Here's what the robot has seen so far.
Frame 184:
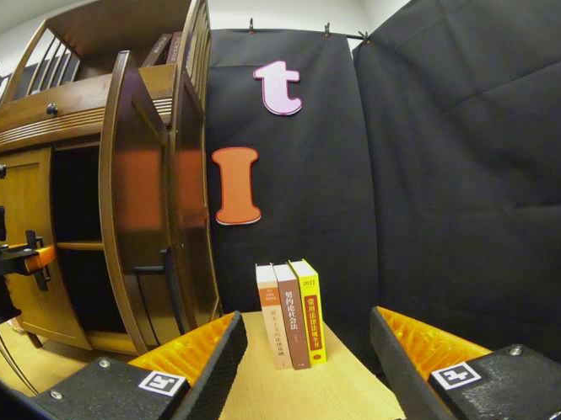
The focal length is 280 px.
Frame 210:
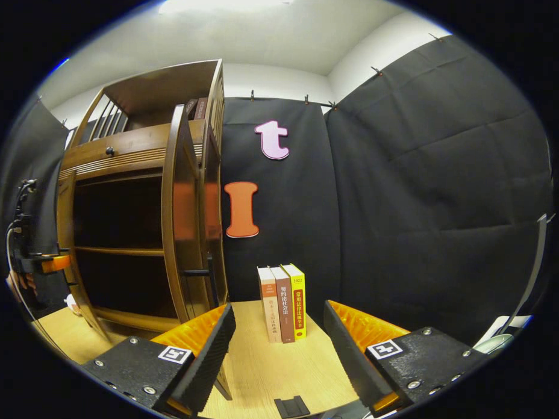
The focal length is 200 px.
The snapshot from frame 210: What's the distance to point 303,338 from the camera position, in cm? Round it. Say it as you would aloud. fifty-one centimetres
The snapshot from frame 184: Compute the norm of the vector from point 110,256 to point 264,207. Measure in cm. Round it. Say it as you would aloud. eighty-seven centimetres
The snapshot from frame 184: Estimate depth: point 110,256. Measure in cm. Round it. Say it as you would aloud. seventeen centimetres
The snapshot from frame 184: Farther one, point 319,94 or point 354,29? point 354,29
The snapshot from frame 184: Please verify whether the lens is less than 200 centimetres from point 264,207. yes
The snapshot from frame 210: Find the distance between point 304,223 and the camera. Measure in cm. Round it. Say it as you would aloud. one hundred five centimetres
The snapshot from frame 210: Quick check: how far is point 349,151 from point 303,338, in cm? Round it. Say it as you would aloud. one hundred eight centimetres
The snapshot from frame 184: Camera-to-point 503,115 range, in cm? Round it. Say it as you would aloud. forty-eight centimetres
